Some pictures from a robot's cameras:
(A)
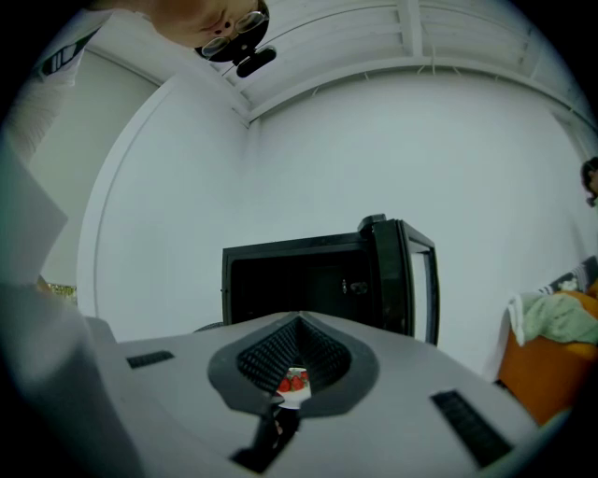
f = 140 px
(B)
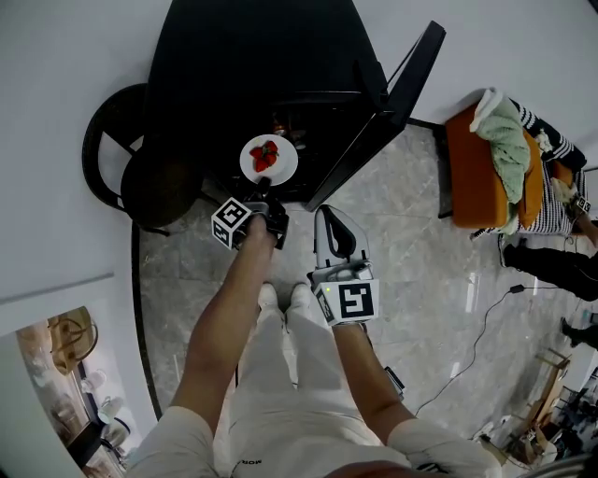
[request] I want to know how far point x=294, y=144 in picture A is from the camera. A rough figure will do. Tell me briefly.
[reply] About 42 inches from the camera.
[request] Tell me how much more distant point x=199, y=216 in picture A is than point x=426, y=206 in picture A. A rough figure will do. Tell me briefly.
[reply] Something like 9 inches.
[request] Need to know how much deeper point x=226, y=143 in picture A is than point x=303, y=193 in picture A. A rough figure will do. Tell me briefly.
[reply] by 6 inches
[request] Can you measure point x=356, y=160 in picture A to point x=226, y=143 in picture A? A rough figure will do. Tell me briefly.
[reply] Estimated: 46 inches.
